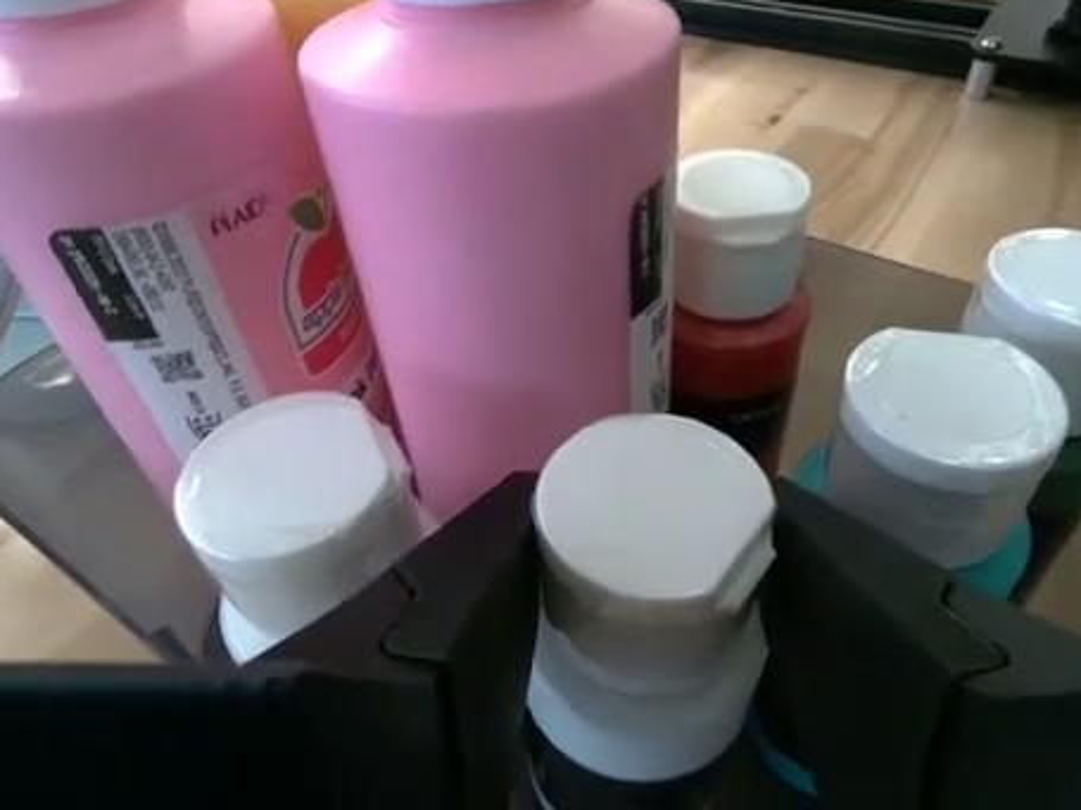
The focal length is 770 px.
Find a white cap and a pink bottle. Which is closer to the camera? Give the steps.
White cap: at (742, 188), depth ≈ 13.5 cm
Pink bottle: at (492, 81), depth ≈ 8.5 cm
Compare the depths: 8.5 < 13.5
Closer to the camera: pink bottle
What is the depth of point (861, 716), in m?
0.072
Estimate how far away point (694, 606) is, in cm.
8.3
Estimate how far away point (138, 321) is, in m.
0.108
